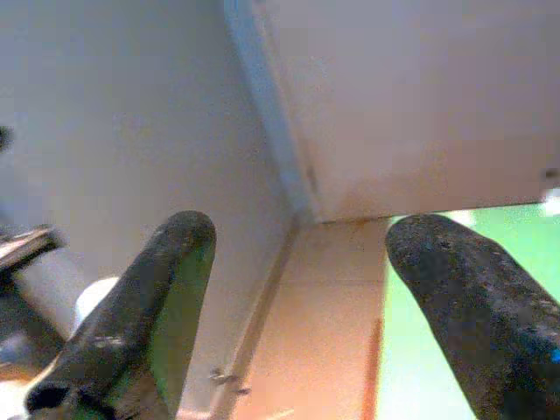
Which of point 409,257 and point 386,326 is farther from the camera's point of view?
point 386,326

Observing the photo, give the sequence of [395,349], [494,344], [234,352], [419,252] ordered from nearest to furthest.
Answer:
[494,344] → [419,252] → [395,349] → [234,352]

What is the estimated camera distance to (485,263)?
0.227 feet

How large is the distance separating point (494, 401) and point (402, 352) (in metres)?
0.410

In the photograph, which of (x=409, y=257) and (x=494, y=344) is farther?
(x=409, y=257)

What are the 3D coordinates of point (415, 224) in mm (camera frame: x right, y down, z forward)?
(35, 5, 91)

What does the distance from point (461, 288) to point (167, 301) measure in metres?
0.057

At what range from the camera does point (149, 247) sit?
0.278 ft

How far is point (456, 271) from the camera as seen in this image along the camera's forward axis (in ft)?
0.239

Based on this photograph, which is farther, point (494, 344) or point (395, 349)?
point (395, 349)

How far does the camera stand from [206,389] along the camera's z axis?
0.910 m

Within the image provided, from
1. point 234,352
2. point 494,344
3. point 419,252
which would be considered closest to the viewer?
point 494,344

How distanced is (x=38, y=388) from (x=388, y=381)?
426mm

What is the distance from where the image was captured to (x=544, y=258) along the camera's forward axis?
0.482 metres

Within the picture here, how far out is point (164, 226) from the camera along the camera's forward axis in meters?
0.096

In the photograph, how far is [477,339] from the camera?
0.066 metres

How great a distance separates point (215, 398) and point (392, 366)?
0.661 meters

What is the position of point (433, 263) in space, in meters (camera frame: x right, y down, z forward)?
(0.035, 0.013, 0.080)

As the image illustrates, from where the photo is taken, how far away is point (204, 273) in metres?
0.091

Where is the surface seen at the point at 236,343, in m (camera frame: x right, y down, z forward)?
(-0.123, 0.403, 1.029)

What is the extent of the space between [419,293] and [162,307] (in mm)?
60

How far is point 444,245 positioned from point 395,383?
0.389 m

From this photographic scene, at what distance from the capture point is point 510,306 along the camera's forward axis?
6.0 centimetres
